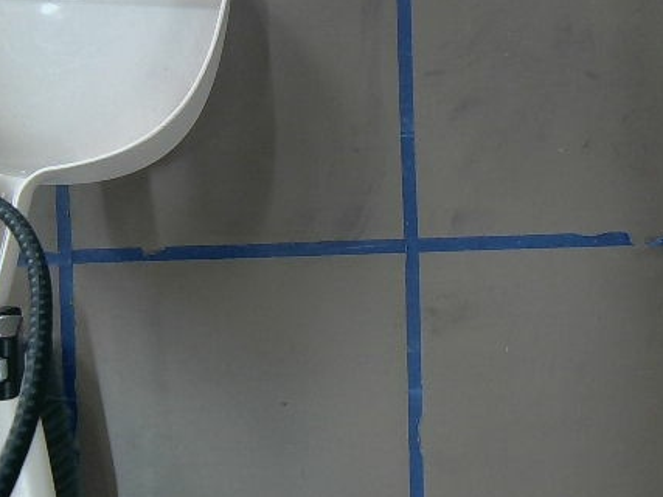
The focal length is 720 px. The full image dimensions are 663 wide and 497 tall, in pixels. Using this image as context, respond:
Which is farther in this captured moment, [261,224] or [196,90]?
[261,224]

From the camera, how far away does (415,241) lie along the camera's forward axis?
501mm

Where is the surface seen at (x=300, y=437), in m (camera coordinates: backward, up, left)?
(-0.508, -0.134, 0.022)

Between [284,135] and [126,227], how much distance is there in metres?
0.13

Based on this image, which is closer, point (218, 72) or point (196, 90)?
point (196, 90)

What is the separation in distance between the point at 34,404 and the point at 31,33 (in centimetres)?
27.8

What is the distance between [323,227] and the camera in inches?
19.86

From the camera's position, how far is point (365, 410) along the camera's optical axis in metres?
0.51

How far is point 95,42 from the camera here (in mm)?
509

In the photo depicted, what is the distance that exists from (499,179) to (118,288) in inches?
10.94

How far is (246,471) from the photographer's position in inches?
20.10

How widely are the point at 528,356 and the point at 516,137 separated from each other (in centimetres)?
15.4

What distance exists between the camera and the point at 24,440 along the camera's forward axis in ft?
1.17

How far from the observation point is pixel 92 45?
510 mm

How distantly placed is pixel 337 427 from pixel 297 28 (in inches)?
11.06

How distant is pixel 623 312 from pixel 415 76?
0.722 ft

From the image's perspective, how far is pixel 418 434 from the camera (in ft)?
1.65

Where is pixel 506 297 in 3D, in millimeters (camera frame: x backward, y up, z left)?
(-497, -34, -123)

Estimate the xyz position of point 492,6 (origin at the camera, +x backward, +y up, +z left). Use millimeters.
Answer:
(-494, 167, -112)

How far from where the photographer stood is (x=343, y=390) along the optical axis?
1.658 feet
